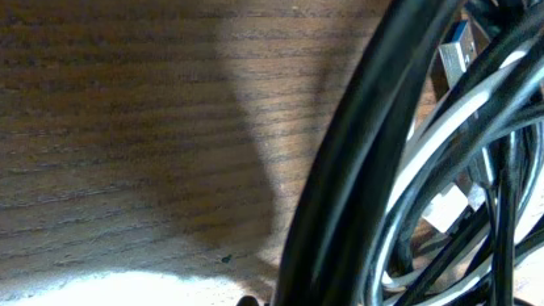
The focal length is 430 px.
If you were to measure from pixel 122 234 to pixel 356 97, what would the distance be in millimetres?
52

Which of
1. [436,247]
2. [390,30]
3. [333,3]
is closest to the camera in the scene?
[390,30]

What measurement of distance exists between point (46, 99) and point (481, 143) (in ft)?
0.266

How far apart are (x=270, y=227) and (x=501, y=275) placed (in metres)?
0.066

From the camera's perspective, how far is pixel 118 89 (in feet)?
0.230

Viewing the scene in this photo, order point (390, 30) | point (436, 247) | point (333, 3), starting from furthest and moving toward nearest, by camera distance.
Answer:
point (436, 247), point (333, 3), point (390, 30)

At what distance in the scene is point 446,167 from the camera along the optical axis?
3.51 inches

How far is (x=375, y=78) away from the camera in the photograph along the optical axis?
0.198ft

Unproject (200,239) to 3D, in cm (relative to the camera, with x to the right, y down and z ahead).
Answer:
(-1.5, 1.9, 9.2)

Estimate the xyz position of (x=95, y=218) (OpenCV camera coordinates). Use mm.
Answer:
(-32, 12, 78)

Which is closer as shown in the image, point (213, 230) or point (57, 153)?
point (57, 153)

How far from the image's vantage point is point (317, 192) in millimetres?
65

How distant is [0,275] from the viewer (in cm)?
7.4

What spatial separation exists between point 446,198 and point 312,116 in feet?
0.150

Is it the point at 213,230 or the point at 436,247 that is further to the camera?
the point at 436,247

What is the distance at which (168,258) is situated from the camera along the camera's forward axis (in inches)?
3.54

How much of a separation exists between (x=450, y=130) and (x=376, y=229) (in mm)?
31

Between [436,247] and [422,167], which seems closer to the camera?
[422,167]

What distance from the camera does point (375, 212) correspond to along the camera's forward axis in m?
0.066

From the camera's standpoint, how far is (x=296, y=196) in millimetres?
100

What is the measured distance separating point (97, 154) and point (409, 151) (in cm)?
5.9

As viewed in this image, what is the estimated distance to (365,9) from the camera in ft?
0.285

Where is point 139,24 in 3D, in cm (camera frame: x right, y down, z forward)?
(-2.0, -2.0, 6.7)
